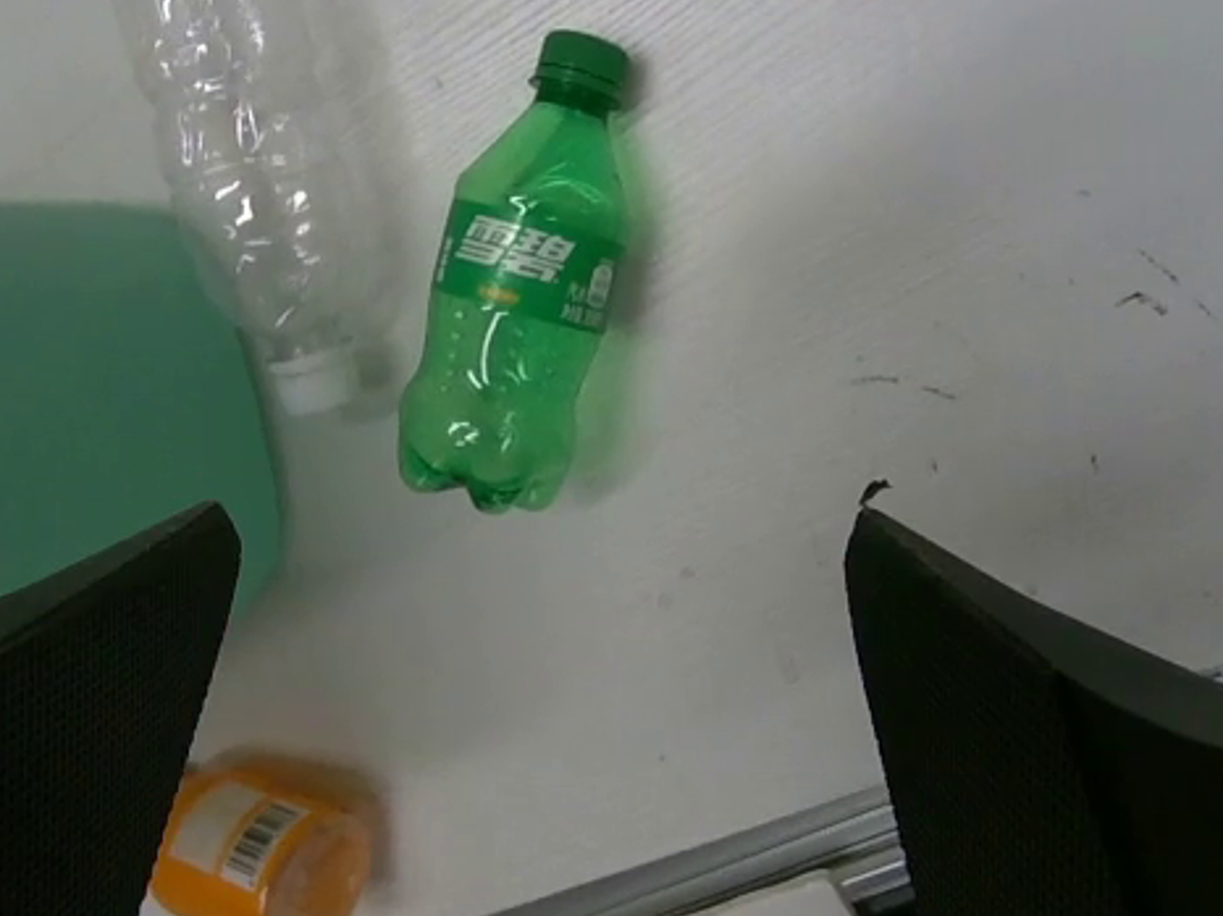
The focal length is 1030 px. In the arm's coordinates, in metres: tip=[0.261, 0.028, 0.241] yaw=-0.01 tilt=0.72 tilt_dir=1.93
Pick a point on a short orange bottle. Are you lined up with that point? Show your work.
Short orange bottle: at (261, 864)
Where the gripper would land if lowered vertically: (757, 320)
Offset right in the picture ≈ -0.174 m
Offset up in the picture ≈ -0.215 m
Picture right, in the arm's axes = (cos(yaw), sin(yaw)) = (cos(-0.01), sin(-0.01)) = (1.000, -0.010)
Picture up, in the arm's axes = (-sin(yaw), cos(yaw)) = (0.010, 1.000)
Move = offset right * picture right + offset up * picture up = -0.174 * (1.000, -0.010) + (-0.215) * (0.010, 1.000) = (-0.176, -0.213) m
New position = tip + move = (0.261, 0.028) + (-0.176, -0.213) = (0.085, -0.185) m
Distance to move = sqrt((-0.176)^2 + (-0.213)^2) = 0.276 m
Lined up (within 0.02 m)? 0.276 >= 0.02, so no
